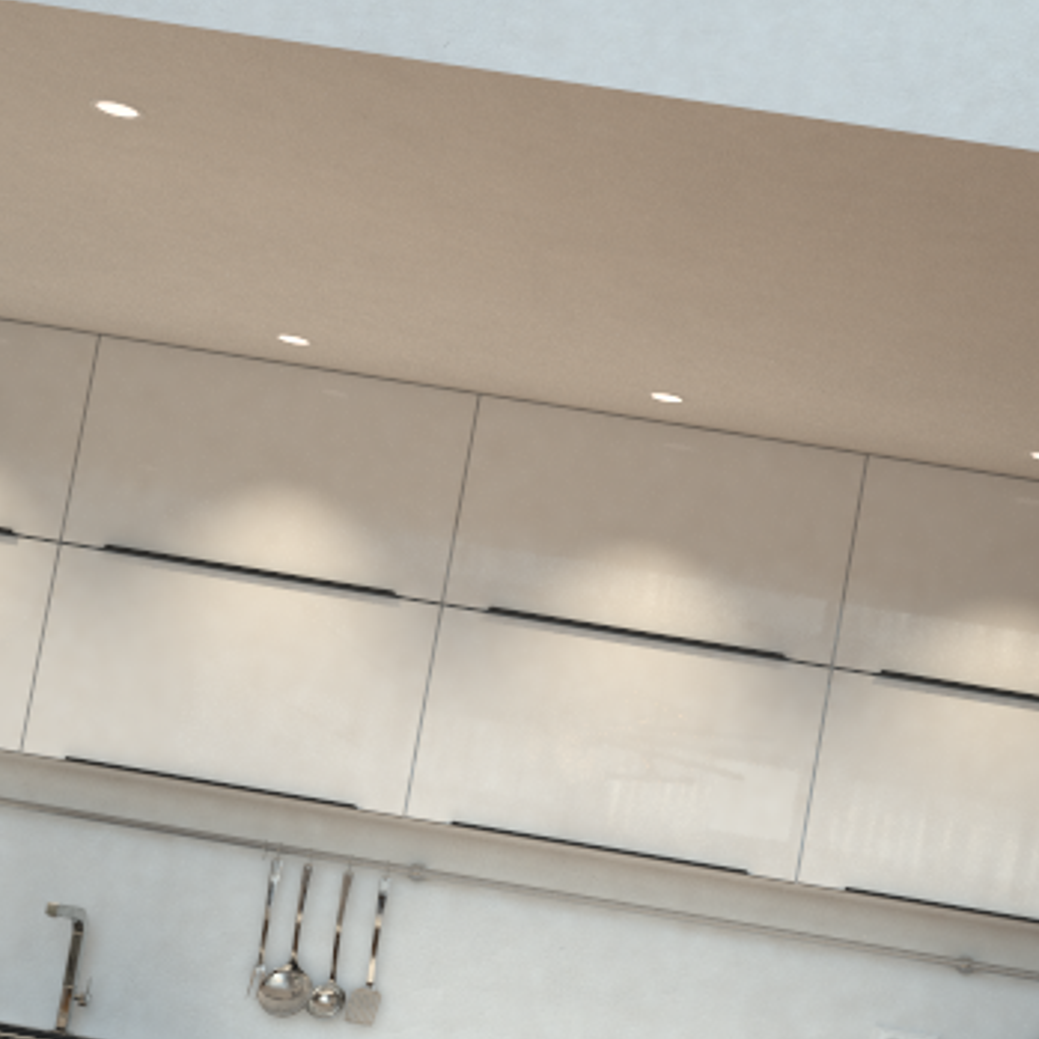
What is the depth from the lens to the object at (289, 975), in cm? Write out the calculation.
Edges: (342, 868), (324, 1017)
Real size across the view ≈ 34.0 cm
Size in pixels = √((342 - 324)² + (1017 - 868)²) = 150 px
Focal length ≈ 2640 px
Distance from the camera = focal length × real size / size in pixels = 2640 × 34.0 / 150 = 598.4 cm
